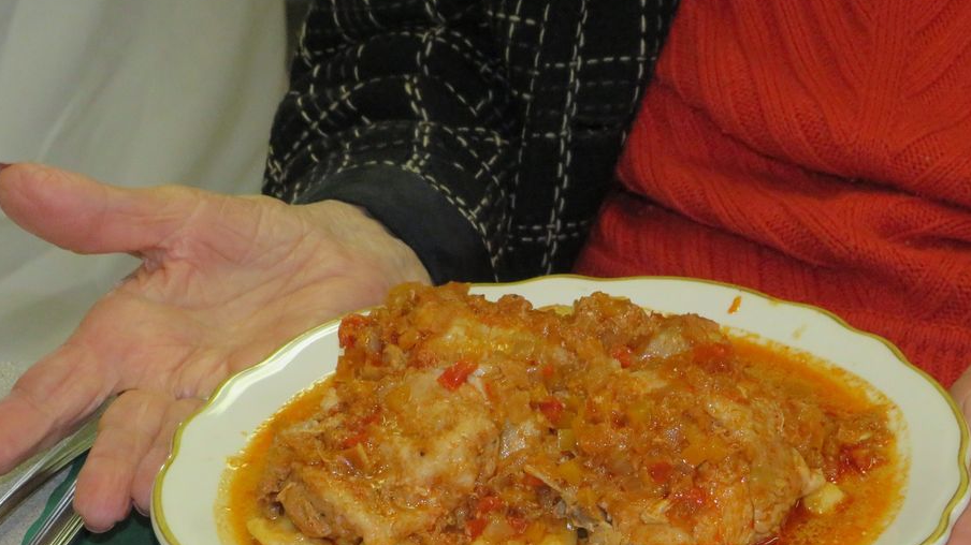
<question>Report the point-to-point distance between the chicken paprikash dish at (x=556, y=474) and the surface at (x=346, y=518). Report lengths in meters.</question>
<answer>0.071 metres</answer>
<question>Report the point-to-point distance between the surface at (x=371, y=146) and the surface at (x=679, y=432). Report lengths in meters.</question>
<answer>0.337 metres</answer>
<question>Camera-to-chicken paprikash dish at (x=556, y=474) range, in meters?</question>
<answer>0.709 metres</answer>
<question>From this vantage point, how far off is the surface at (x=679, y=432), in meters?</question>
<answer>0.708 metres</answer>
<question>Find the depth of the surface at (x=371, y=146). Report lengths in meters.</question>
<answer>0.986 metres</answer>
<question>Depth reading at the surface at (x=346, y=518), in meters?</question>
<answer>0.704 metres</answer>
